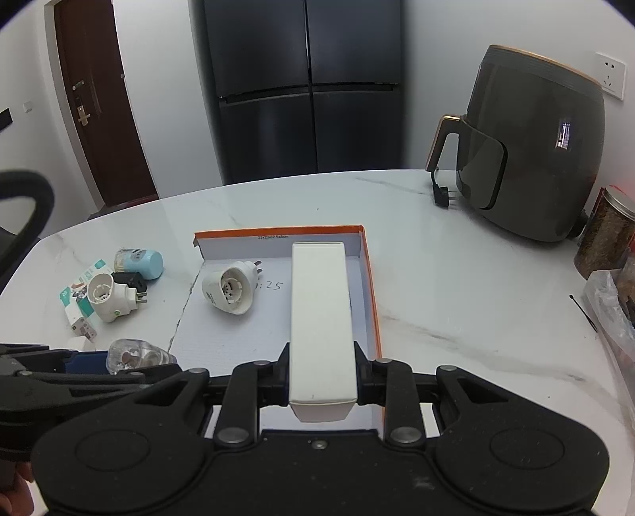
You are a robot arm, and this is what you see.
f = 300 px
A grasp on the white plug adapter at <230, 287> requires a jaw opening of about 5.5 centimetres.
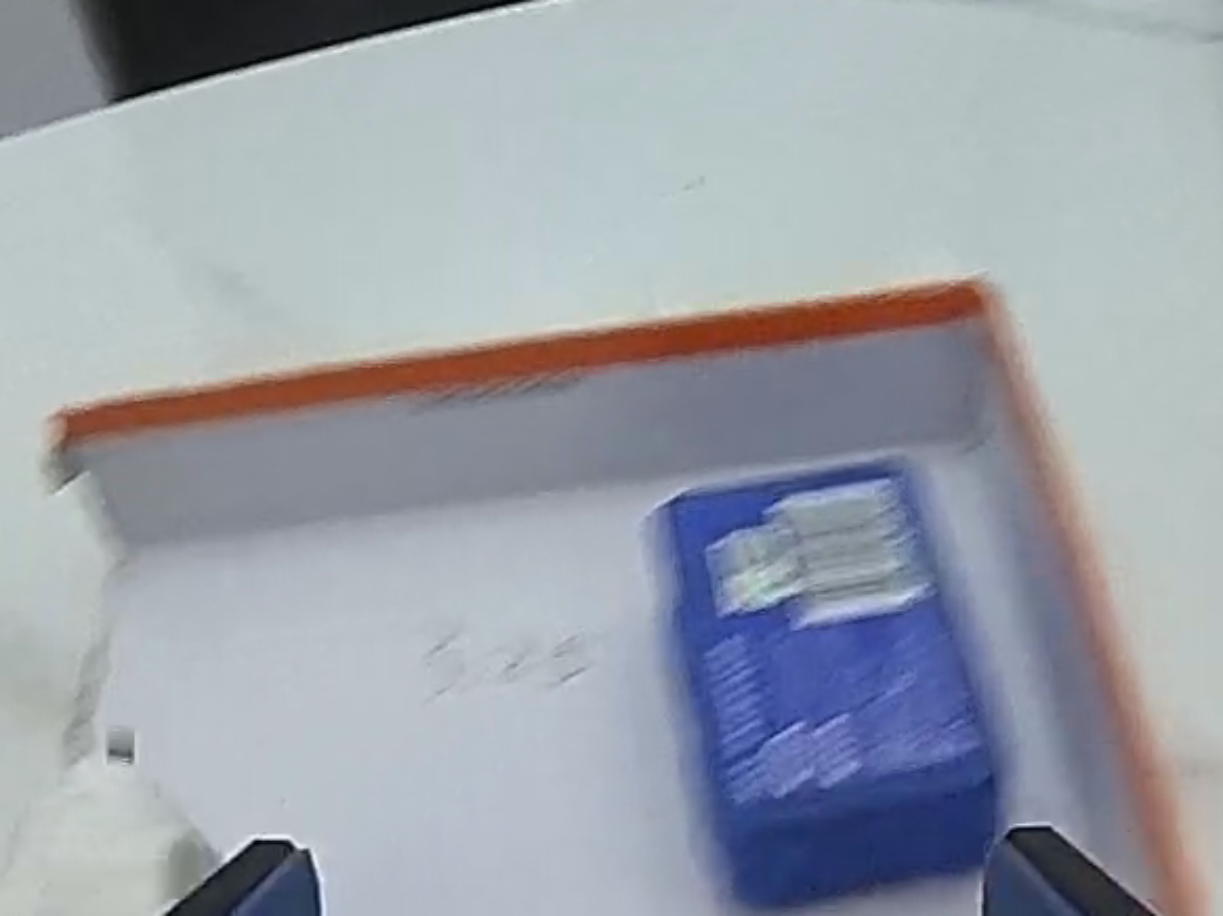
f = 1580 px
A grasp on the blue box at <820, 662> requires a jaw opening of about 5.5 centimetres.
